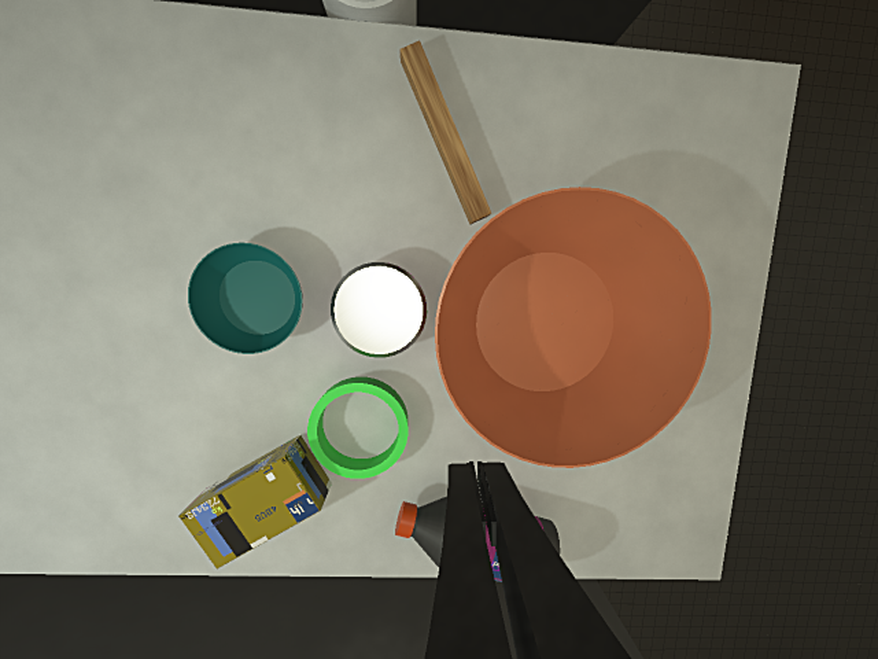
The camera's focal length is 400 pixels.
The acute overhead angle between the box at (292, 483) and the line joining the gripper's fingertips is 28 deg.
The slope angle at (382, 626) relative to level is 90 deg.
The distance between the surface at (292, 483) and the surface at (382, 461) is 8.0 centimetres.
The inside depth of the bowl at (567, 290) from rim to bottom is 7.4 centimetres.
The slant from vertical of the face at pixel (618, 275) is 33 deg.
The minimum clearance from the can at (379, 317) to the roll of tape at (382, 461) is 2.7 centimetres.
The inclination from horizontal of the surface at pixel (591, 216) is 61 deg.
